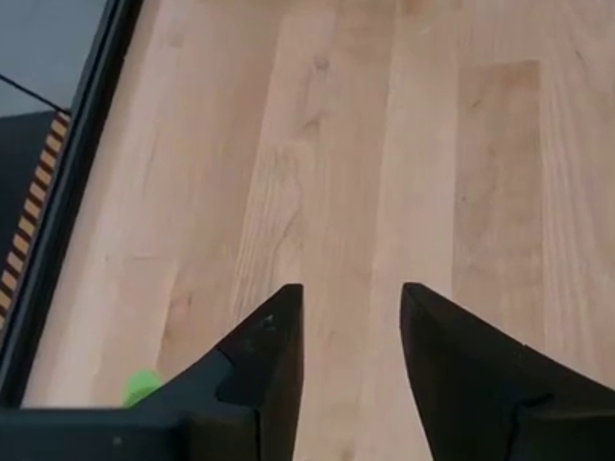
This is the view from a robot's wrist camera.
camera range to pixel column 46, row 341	369 mm
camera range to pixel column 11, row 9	2227 mm
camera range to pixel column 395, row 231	297 mm
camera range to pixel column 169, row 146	393 mm
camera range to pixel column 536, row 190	274 mm
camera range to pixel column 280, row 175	343 mm
